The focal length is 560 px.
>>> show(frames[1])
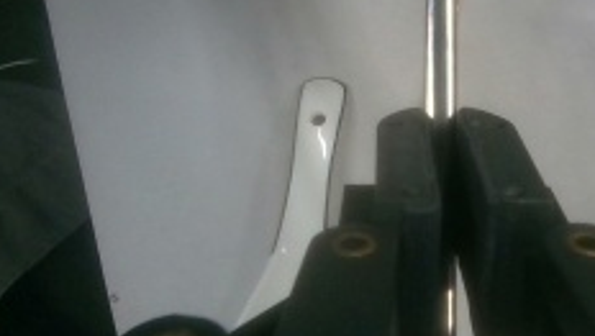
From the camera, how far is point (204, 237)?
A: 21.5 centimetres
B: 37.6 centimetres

A: 21.5 centimetres

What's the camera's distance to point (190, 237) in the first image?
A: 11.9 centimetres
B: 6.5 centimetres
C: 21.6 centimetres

C: 21.6 centimetres

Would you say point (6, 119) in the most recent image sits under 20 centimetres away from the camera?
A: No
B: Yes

A: No

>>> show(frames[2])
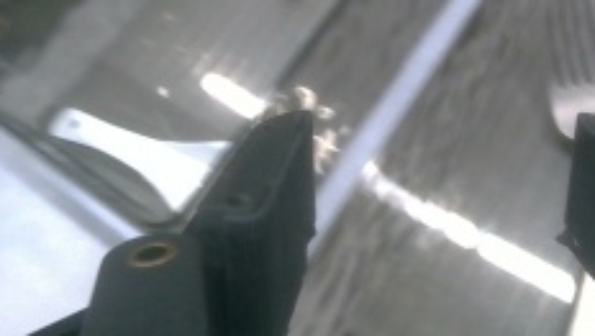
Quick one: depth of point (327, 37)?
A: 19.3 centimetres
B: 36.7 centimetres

A: 19.3 centimetres

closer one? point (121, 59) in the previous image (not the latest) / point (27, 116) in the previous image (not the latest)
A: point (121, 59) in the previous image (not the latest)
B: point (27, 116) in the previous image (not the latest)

A: point (121, 59) in the previous image (not the latest)

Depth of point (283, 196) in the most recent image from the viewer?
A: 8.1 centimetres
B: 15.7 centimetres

A: 8.1 centimetres

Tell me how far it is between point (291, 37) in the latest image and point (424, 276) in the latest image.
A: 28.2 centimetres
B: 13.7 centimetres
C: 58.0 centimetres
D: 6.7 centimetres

B: 13.7 centimetres

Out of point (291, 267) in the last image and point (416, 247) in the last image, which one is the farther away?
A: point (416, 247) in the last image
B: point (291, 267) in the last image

A: point (416, 247) in the last image

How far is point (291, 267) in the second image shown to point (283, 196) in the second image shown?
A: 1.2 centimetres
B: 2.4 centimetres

A: 1.2 centimetres

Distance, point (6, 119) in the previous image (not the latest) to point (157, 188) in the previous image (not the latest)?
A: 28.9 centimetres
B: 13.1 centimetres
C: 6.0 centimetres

B: 13.1 centimetres

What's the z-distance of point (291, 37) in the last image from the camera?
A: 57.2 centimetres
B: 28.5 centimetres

B: 28.5 centimetres

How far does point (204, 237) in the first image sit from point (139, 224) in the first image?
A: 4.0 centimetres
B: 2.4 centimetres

B: 2.4 centimetres

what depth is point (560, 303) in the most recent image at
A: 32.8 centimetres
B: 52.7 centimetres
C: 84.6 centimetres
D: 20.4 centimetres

D: 20.4 centimetres

